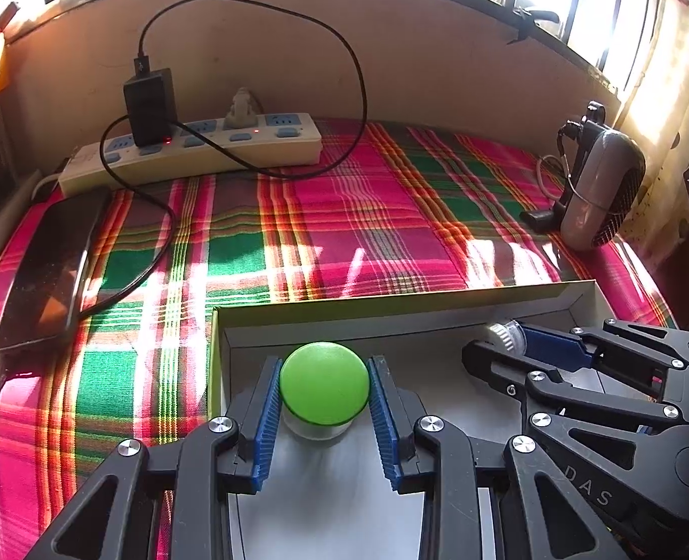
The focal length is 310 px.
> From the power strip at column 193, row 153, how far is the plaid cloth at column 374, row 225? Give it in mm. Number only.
161
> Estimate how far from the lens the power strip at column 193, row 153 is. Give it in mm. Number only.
221
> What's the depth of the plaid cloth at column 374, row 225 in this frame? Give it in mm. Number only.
222
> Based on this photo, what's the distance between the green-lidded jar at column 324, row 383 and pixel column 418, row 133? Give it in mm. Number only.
359
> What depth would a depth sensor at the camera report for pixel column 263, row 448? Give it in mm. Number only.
74
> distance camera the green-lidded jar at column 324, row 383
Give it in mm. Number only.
105
